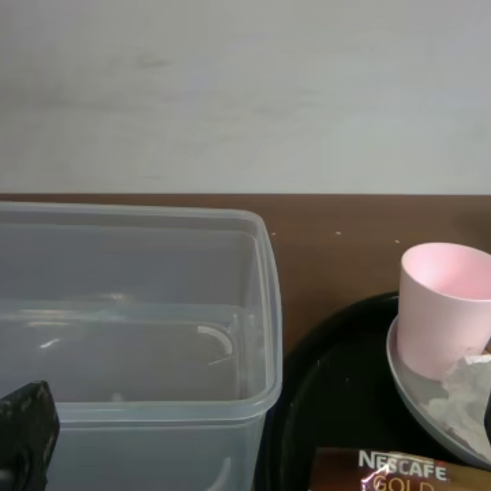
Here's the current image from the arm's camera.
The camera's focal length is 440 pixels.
- Tell me the horizontal and vertical moves to align the end effector with the brown wrapper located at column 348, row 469.
- 4.3 centimeters right, then 15.7 centimeters down
- am i left of the pink cup
- yes
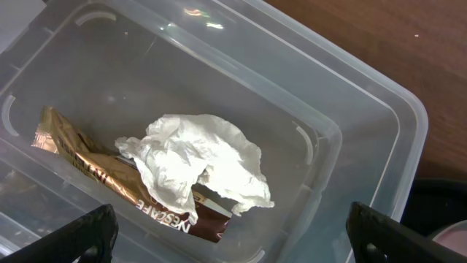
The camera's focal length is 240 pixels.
- am i left of the brown wrapper
- no
